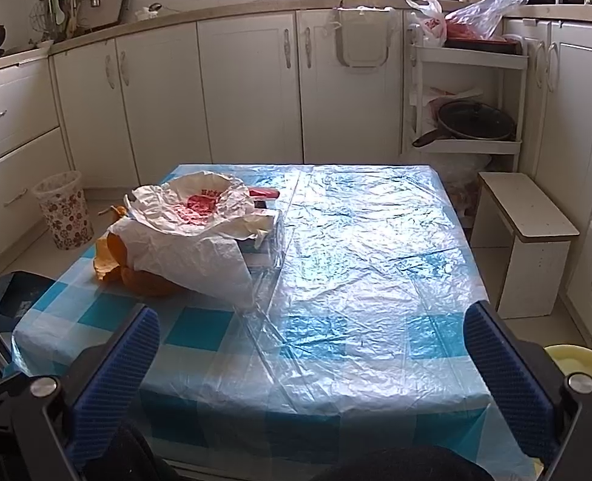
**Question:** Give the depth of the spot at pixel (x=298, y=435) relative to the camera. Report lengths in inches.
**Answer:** It's about 10.1 inches away.

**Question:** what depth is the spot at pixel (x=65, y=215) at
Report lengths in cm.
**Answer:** 120.4 centimeters from the camera.

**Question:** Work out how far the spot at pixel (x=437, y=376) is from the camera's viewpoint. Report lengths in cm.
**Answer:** 26.4 centimeters, roughly.

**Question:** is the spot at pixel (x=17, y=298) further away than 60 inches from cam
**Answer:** no

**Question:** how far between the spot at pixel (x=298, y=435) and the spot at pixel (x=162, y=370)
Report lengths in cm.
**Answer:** approx 12.6 centimeters

